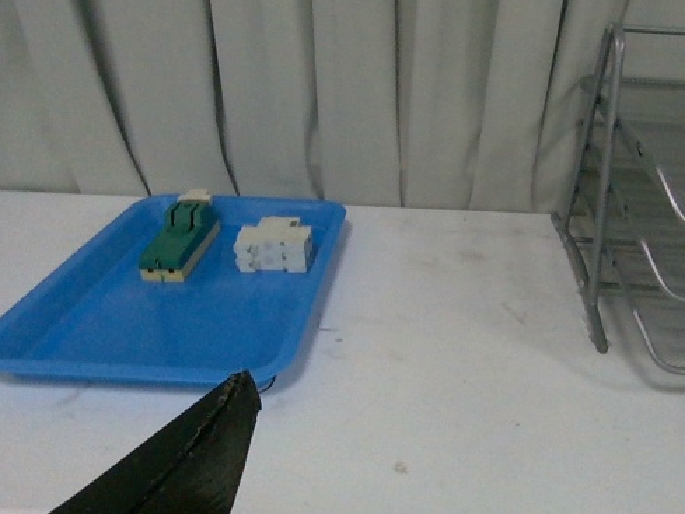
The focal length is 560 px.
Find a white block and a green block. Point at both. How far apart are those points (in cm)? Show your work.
White block: at (273, 248), depth ≈ 58.9 cm
Green block: at (180, 237), depth ≈ 60.5 cm
Difference in the image plane ≈ 10.7 cm
Depth difference = 60.5 - 58.9 = 1.6 cm
Total distance = sqrt(difference in the image plane^2 + depth difference^2) = sqrt(10.7^2 + 1.6^2) = 10.8 cm
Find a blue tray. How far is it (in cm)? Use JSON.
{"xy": [102, 331], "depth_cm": 51.5}
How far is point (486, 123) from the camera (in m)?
0.667
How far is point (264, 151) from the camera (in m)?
0.700
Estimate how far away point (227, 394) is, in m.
0.089
